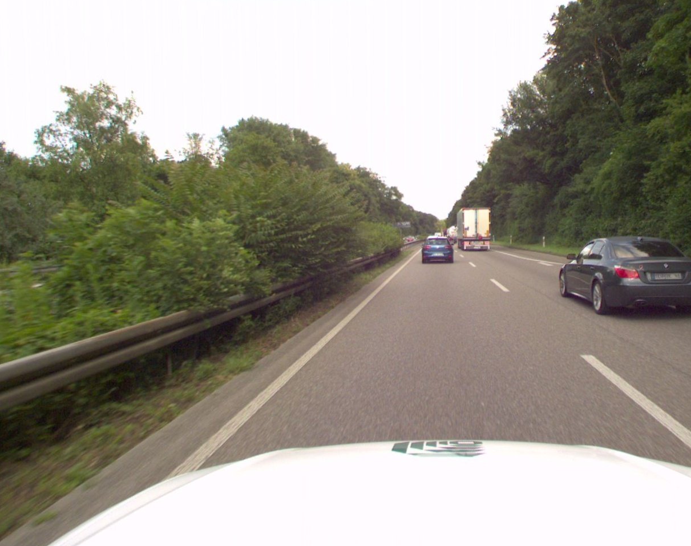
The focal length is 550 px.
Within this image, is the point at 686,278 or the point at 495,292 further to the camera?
the point at 495,292

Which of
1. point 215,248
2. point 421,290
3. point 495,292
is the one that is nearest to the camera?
point 215,248

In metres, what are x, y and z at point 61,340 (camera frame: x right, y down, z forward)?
(-2.28, 0.53, 5.07)

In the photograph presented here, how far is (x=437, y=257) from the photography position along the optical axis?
28402mm

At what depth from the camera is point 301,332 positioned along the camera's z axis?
9.38 metres

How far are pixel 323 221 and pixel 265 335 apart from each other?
2968mm

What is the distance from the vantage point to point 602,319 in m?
9.13

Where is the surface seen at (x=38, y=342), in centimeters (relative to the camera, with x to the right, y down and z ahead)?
(-239, 52, 491)

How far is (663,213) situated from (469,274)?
13089 millimetres

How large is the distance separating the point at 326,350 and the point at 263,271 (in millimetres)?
2036

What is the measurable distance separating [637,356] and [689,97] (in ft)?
57.7

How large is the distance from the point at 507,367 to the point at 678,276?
3886 mm

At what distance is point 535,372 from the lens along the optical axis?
19.4 ft

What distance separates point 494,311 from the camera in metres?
10.7

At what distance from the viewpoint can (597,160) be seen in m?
38.0

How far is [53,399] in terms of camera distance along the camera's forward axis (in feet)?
15.8

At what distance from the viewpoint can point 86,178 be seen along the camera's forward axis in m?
38.7

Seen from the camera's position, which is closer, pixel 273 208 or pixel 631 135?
pixel 273 208

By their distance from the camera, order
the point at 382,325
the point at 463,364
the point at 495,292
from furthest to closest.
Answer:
the point at 495,292
the point at 382,325
the point at 463,364

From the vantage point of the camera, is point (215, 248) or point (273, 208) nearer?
point (215, 248)

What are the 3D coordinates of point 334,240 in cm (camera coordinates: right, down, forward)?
(-14, -69, 1168)

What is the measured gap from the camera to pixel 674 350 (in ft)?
21.7

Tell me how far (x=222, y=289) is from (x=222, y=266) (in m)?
0.29
